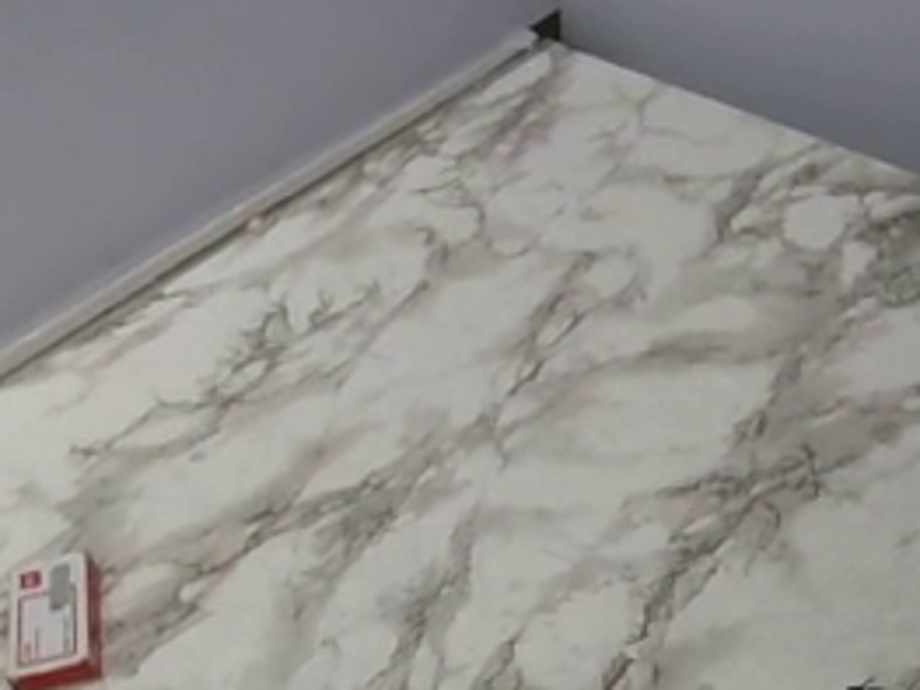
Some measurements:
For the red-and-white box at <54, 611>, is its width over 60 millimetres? no
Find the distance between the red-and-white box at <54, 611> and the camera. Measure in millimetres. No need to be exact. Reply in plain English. It's 621 millimetres away.
